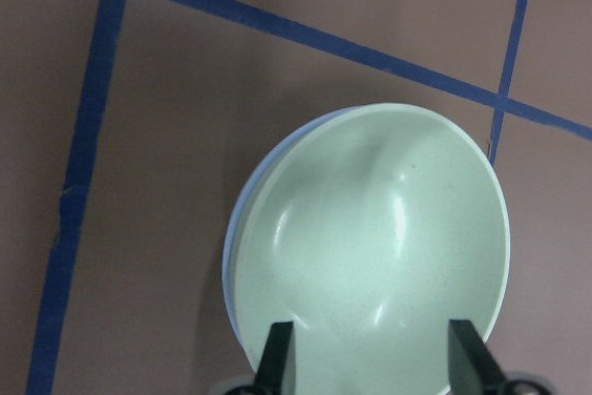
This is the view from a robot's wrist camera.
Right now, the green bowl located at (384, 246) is 11.8 centimeters from the gripper tips.
